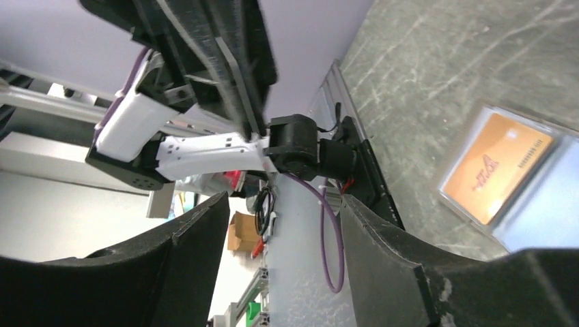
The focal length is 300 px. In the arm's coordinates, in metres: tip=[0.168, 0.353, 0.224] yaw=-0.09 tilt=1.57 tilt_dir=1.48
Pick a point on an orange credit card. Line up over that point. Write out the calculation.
Orange credit card: at (507, 149)
Going straight down, the gripper lands at: (557, 261)
Offset right in the picture ≈ 0.022 m, ignoring height (the point only appears left of the landing spot because of the viewpoint)
Offset up in the picture ≈ 0.084 m
Picture right, in the arm's axes = (cos(yaw), sin(yaw)) = (cos(-0.09), sin(-0.09)) = (0.996, -0.090)
Picture up, in the arm's axes = (-sin(yaw), cos(yaw)) = (0.090, 0.996)
Move = offset right × picture right + offset up × picture up = 0.022 × (0.996, -0.090) + 0.084 × (0.090, 0.996) = (0.029, 0.082) m
Goal = tip + move = (0.168, 0.353) + (0.029, 0.082) = (0.197, 0.435) m
Length of the move = √(0.029² + 0.082²) = 0.087 m
Lined up to begin with (within 0.02 m)? 0.087 ≥ 0.02, so no
